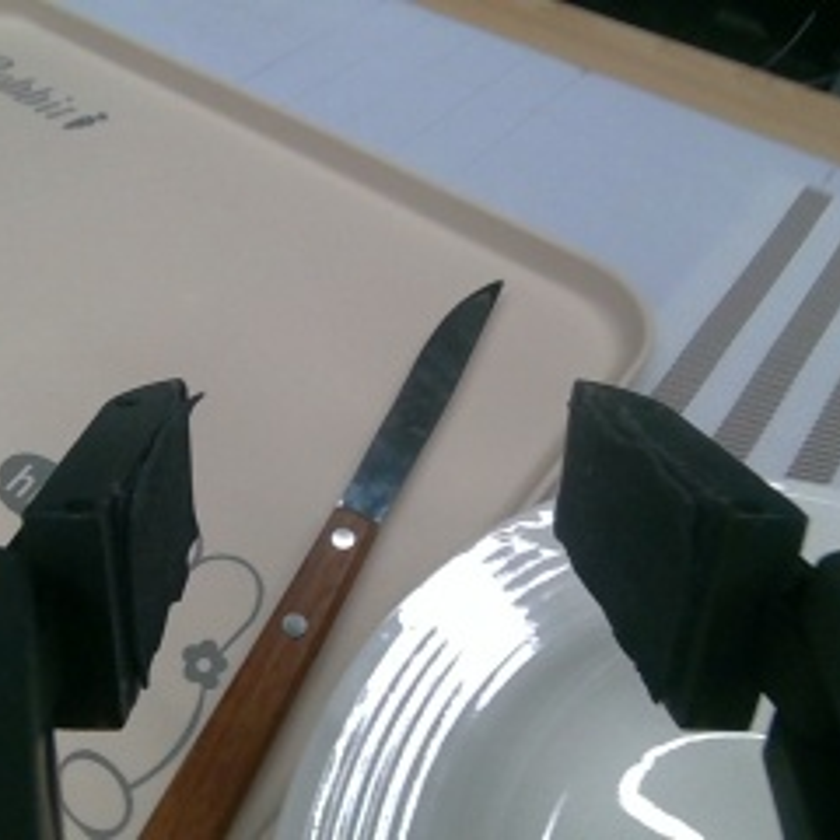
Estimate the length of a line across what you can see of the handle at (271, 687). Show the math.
True size ≈ 1.4 cm
Endpoints: (240, 669), (292, 699)
Apparent size = √((292 - 240)² + (699 - 669)²) = 60 px
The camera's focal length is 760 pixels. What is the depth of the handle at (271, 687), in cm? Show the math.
Depth = focal length · true size / apparent size = 760 · 1.4 / 60 = 17.7 cm
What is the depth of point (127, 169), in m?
0.309
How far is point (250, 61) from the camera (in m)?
0.370
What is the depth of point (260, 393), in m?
0.239
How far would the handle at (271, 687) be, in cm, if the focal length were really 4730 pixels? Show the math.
Depth = focal length · true size / apparent size = 4730 · 1.4 / 60 = 110.4 cm
